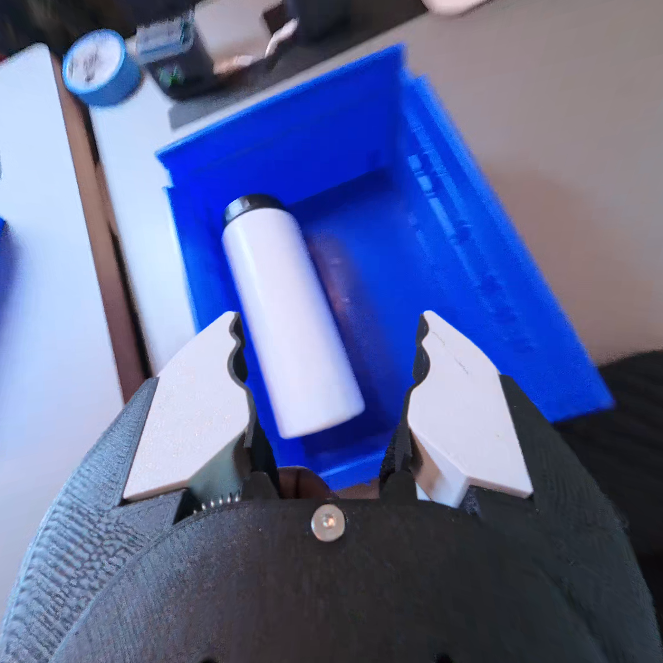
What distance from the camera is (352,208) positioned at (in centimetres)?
30.0

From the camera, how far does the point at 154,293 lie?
31.8 cm

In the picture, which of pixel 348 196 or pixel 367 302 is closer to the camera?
pixel 367 302

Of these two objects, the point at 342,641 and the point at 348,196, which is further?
the point at 348,196

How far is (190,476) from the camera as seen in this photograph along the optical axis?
60 millimetres

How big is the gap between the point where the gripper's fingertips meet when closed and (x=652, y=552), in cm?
28.7

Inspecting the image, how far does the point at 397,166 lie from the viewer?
28.3 cm

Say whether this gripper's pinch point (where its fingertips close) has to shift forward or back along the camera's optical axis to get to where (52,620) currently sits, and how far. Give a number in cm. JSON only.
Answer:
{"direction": "back", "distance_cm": 10.1}

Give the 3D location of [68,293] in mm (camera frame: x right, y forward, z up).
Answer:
(-275, 292, 40)

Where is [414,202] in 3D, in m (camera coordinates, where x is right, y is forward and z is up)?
(0.081, 0.269, 0.125)

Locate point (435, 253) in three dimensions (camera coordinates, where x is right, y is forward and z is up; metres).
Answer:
(0.100, 0.266, 0.074)

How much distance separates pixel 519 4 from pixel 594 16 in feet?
0.261

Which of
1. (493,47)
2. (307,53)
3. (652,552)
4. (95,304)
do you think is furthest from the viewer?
(307,53)

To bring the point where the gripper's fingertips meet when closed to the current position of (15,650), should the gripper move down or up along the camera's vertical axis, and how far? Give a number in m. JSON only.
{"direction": "down", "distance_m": 0.055}

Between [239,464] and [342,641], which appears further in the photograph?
[239,464]

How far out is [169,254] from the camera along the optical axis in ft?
1.065

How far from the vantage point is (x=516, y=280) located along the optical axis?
0.583 feet

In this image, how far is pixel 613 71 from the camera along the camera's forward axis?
0.288m

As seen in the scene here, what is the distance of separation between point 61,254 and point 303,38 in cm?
38.9

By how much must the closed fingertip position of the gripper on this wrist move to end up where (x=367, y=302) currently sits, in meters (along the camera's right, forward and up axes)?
(0.037, 0.134, 0.019)

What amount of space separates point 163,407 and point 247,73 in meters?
0.459

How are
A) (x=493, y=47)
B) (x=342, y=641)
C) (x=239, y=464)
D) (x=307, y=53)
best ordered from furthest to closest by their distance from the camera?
(x=307, y=53) > (x=493, y=47) > (x=239, y=464) > (x=342, y=641)

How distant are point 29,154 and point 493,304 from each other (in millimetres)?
543

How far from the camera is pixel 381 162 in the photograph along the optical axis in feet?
0.971

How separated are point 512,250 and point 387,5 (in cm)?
40.4

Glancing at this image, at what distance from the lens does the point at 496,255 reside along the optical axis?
7.37 inches

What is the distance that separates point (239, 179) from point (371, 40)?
26.5cm
